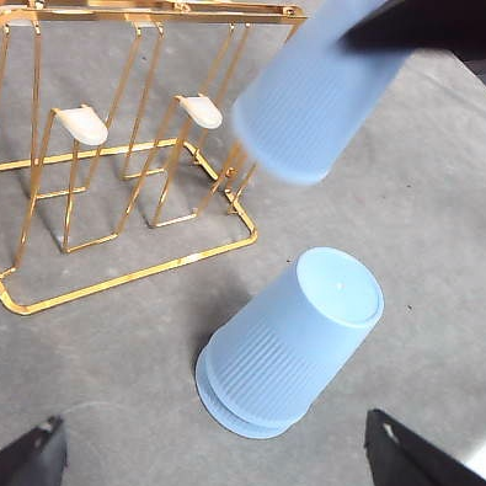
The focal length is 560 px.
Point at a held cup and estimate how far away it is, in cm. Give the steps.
Position in the image: (311, 105)
Endpoints: (281, 50), (366, 117)
Size in pixels = √((366 − 281)² + (117 − 50)²) = 108 px
Real size ≈ 5.6 cm
Distance = focal length × real size / size in pixels = 560 × 5.6 / 108 = 29.0 cm
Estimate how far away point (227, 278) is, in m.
0.46
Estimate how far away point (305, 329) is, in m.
0.30
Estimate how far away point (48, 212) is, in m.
0.43
